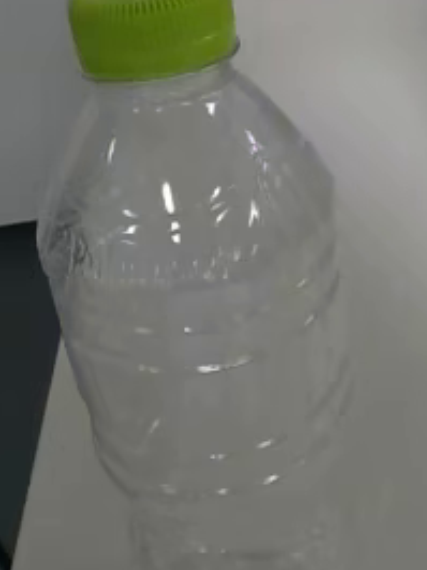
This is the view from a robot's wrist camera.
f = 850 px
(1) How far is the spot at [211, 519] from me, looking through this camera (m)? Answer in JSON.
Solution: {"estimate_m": 0.193}
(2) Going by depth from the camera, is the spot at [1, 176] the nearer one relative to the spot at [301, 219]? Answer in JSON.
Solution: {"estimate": false}
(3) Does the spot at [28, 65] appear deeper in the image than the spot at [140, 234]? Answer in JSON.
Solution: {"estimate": true}
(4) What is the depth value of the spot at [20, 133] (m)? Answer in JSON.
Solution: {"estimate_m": 1.814}
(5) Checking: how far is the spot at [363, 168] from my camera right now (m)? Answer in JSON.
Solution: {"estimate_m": 0.506}
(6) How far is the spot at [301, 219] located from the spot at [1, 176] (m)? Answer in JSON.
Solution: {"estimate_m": 1.785}
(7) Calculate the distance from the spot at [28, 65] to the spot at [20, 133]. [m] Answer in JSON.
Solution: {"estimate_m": 0.158}
